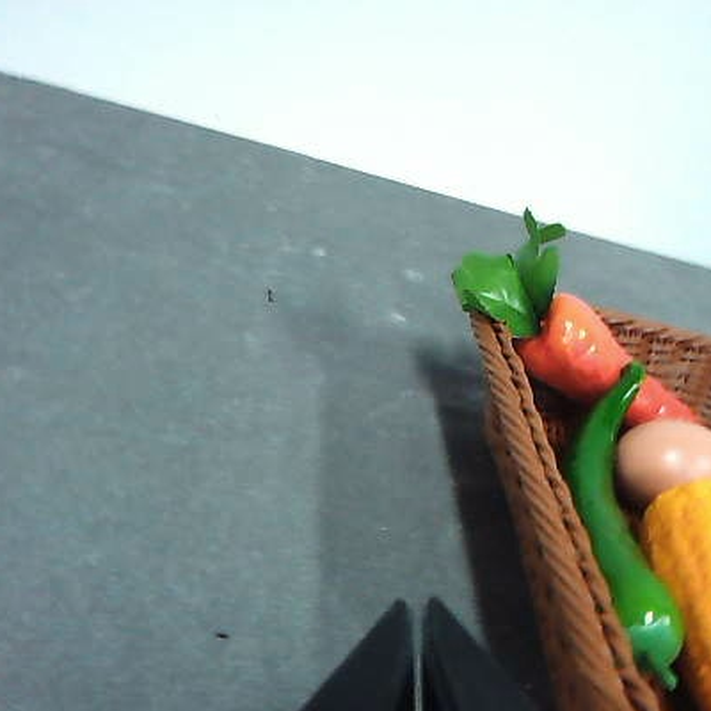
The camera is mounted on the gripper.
So in this frame, is the brown wicker basket at 548,534 off to the right or the left of the gripper? right
After the gripper moves 6 inches in its pointing direction, are the fingertips beyond the point level with the brown wicker basket at 548,534? Answer yes or no. yes
